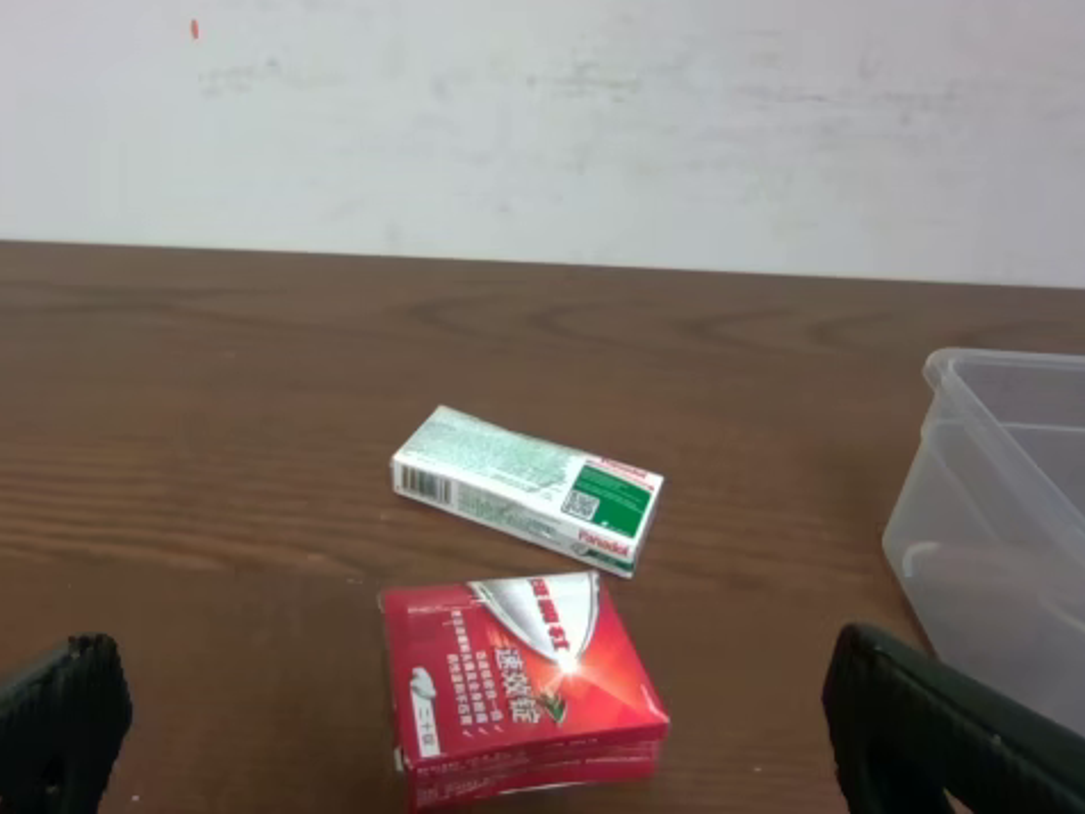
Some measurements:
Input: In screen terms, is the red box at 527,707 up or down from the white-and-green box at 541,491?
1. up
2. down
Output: 2
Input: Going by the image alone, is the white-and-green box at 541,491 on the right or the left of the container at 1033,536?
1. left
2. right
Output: 1
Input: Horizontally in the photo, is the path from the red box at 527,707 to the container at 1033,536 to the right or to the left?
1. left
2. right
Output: 2
